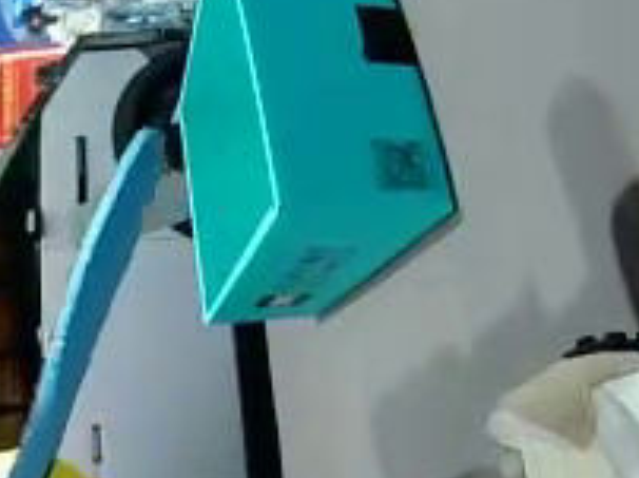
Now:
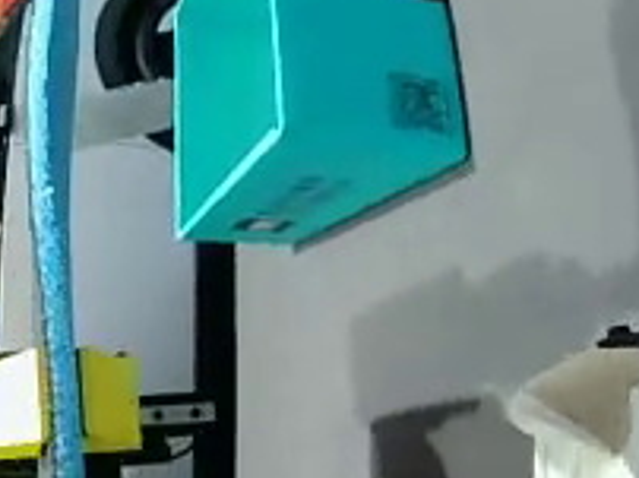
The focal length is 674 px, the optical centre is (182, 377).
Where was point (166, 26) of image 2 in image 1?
[176, 118]
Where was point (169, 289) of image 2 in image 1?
[210, 376]
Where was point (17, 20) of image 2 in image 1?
[35, 124]
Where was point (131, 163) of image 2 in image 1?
[159, 255]
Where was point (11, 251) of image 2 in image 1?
[50, 351]
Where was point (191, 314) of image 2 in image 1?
[236, 400]
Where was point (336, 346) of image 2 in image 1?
[365, 407]
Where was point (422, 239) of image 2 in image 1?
[427, 292]
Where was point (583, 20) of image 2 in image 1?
[536, 60]
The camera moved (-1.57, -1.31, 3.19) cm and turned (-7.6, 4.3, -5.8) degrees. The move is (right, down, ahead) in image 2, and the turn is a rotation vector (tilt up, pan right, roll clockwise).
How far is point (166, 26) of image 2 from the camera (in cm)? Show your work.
In image 1: (176, 118)
Lens distortion: too large to triangulate
Estimated depth ≈ 274.1 cm
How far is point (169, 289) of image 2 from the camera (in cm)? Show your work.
In image 1: (210, 376)
Lens distortion: small
With the camera's turn undone = (210, 376) rotated by (7.6, -4.3, 5.8) degrees = (164, 286)
Parallax in x = 164 - 169 = -5 px, too small to triangulate
Estimated depth ≈ 274.1 cm
